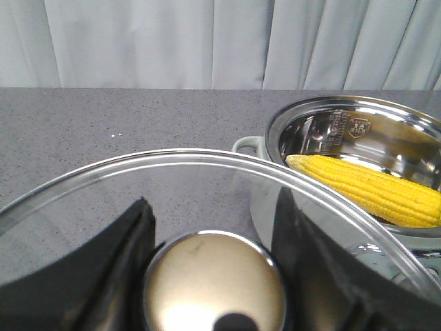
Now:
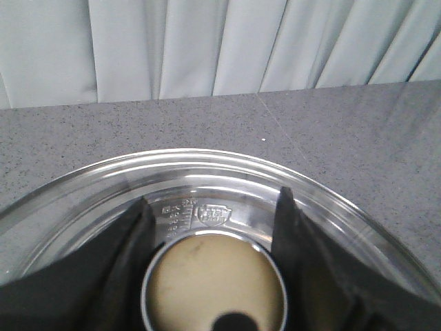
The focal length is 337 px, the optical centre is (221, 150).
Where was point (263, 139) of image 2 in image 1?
hidden
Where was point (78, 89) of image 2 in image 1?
[252, 79]
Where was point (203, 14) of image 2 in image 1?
[344, 26]
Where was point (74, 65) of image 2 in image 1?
[254, 62]
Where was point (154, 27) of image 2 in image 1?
[309, 36]
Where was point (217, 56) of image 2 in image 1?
[350, 58]
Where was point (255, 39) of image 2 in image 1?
[381, 45]
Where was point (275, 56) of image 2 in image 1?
[397, 59]
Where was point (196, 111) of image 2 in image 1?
hidden
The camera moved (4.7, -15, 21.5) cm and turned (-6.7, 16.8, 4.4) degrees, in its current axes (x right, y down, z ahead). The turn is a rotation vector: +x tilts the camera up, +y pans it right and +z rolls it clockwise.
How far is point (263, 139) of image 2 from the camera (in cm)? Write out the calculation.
In image 1: hidden, so can't triangulate
Estimated depth ≈ 51.9 cm
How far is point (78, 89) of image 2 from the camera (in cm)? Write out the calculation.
In image 1: (252, 79)
Lens distortion: small
Without the rotation = (252, 79) rotated by (6.7, -16.8, -4.4) degrees = (144, 36)
Parallax in x = 144 - 78 = 66 px
Pixels from centre = 144 - 221 = -77 px
Depth = (focal length * move right - pixels from centre * move ahead) / parallax = (337 * 4.7 - (-77) * 21.5) / 66 = (1583.9 - (-1655.5)) / 66 = 3239.4 / 66 = 49.1 cm
